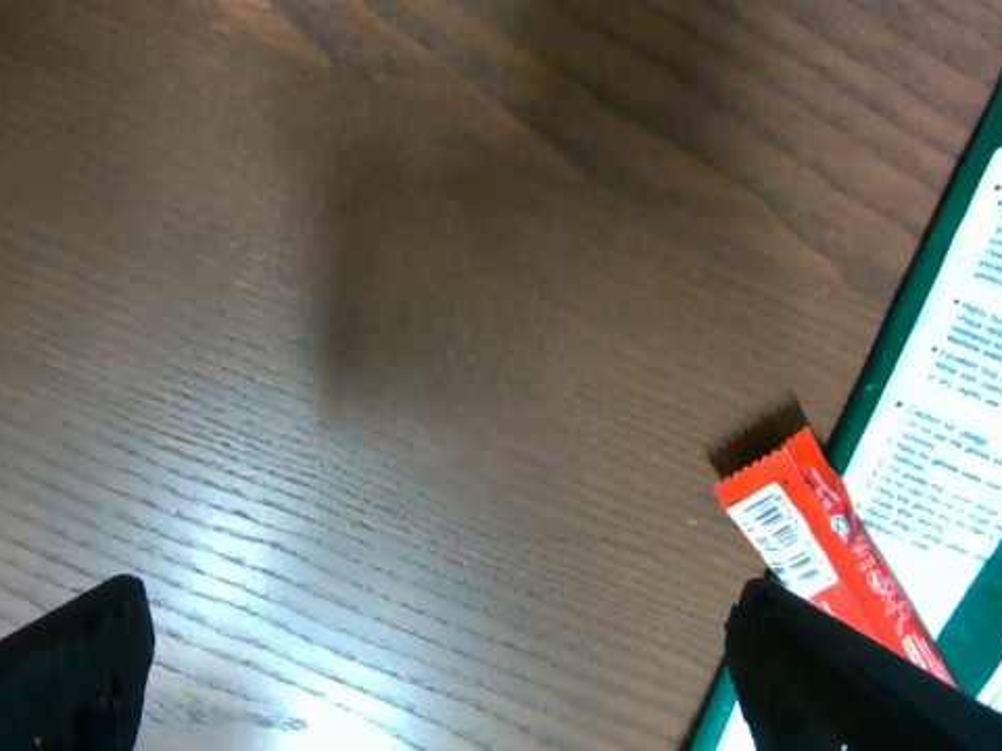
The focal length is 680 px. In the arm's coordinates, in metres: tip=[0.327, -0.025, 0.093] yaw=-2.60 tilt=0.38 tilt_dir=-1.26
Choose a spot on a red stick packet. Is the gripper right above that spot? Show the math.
Red stick packet: pixel (817, 547)
Where the gripper would land: (401, 463)
Error right in the picture ≈ 0.116 m
Error up in the picture ≈ -0.021 m
Picture right, in the arm's axes = (cos(yaw), sin(yaw)) = (cos(-2.60), sin(-2.60)) = (-0.857, -0.516)
Picture up, in the arm's axes = (-sin(yaw), cos(yaw)) = (0.516, -0.857)
Move = error right * picture right + error up * picture up = 0.116 * (-0.857, -0.516) + (-0.021) * (0.516, -0.857) = (-0.110, -0.042) m
Goal = tip + move = (0.327, -0.025) + (-0.110, -0.042) = (0.217, -0.067) m
Distance to move = sqrt((-0.110)^2 + (-0.042)^2) = 0.118 m
Lined up (within 0.02 m)? 0.118 >= 0.02, so no
